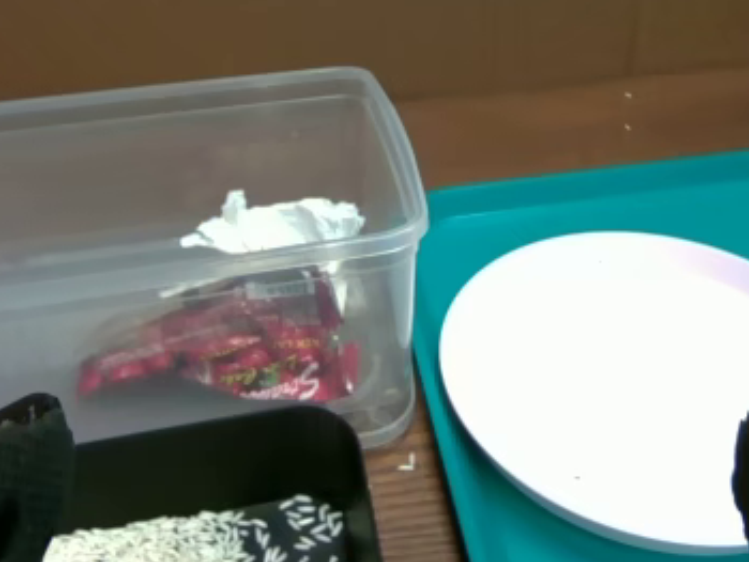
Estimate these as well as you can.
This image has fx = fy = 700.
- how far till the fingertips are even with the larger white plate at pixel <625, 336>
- The along-axis distance from the fingertips to the larger white plate at pixel <625, 336> works out to 201 mm.
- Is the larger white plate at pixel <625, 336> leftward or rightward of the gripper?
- Aligning the TCP with the larger white plate at pixel <625, 336> requires a shift to the right.
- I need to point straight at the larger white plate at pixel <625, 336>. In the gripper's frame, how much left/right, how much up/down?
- The sideways and vertical offset from the gripper's axis to the larger white plate at pixel <625, 336> is 107 mm right and 142 mm down.
